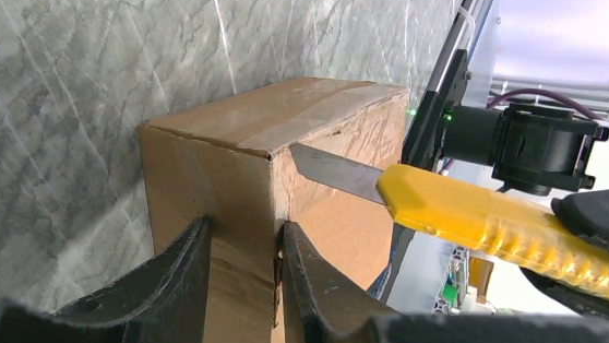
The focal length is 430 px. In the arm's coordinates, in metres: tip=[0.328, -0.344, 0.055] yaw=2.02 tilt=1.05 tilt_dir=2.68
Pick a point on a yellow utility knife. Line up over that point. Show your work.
Yellow utility knife: at (473, 216)
Spot straight below the gripper: (161, 200)
Offset right in the picture: about 0.004 m
Offset up in the picture: about 0.022 m (measured parallel to the ground, though from here the point appears below the landing spot)
Picture right, in the arm's axes = (cos(yaw), sin(yaw)) = (cos(2.02), sin(2.02)) = (-0.434, 0.901)
Picture up, in the arm's axes = (-sin(yaw), cos(yaw)) = (-0.901, -0.434)
Move = offset right * picture right + offset up * picture up = 0.004 * (-0.434, 0.901) + 0.022 * (-0.901, -0.434) = (-0.022, -0.006) m
New position = tip + move = (0.328, -0.344) + (-0.022, -0.006) = (0.306, -0.350) m
Length of the move = sqrt((-0.022)^2 + (-0.006)^2) = 0.023 m
Lined up already (within 0.02 m)? 0.023 >= 0.02, so no
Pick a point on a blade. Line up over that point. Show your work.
Blade: at (356, 178)
Spot straight below the gripper: (161, 200)
Offset right in the picture: about 0.005 m
Offset up in the picture: about 0.024 m
Picture right, in the arm's axes = (cos(yaw), sin(yaw)) = (cos(2.02), sin(2.02)) = (-0.434, 0.901)
Picture up, in the arm's axes = (-sin(yaw), cos(yaw)) = (-0.901, -0.434)
Move = offset right * picture right + offset up * picture up = 0.005 * (-0.434, 0.901) + 0.024 * (-0.901, -0.434) = (-0.024, -0.006) m
New position = tip + move = (0.328, -0.344) + (-0.024, -0.006) = (0.304, -0.350) m
Length of the move = sqrt((-0.024)^2 + (-0.006)^2) = 0.025 m
Lined up already (within 0.02 m)? 0.025 >= 0.02, so no
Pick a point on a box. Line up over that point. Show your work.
Box: at (215, 158)
Spot straight below the gripper: (161, 200)
Offset right in the picture: about -0.011 m (measured parallel to the ground, though from here the point appears right of the landing spot)
Offset up in the picture: about 0.026 m
Picture right, in the arm's axes = (cos(yaw), sin(yaw)) = (cos(2.02), sin(2.02)) = (-0.434, 0.901)
Picture up, in the arm's axes = (-sin(yaw), cos(yaw)) = (-0.901, -0.434)
Move = offset right * picture right + offset up * picture up = -0.011 * (-0.434, 0.901) + 0.026 * (-0.901, -0.434) = (-0.019, -0.021) m
New position = tip + move = (0.328, -0.344) + (-0.019, -0.021) = (0.309, -0.365) m
Length of the move = sqrt((-0.019)^2 + (-0.021)^2) = 0.028 m
Lined up already (within 0.02 m)? 0.028 >= 0.02, so no
